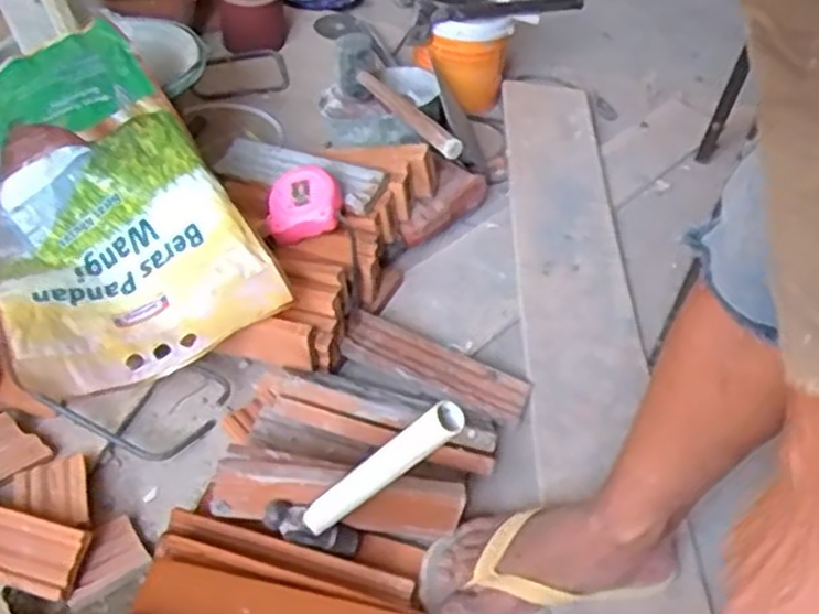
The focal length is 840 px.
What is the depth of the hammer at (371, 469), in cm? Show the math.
Edge pixels: (281, 535), (466, 416)
True size across the view ≈ 18.0 cm
Apparent size = √((466 - 281)² + (535 - 416)²) = 220 px
Depth = focal length · true size / apparent size = 840 · 18.0 / 220 = 68.7 cm
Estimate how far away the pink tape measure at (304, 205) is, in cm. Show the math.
Edge pixels: (298, 166), (298, 242)
True size across the view ≈ 9.0 cm
Apparent size = 242 - 166 = 76 px
Depth = focal length · true size / apparent size = 840 · 9.0 / 76 = 99.5 cm
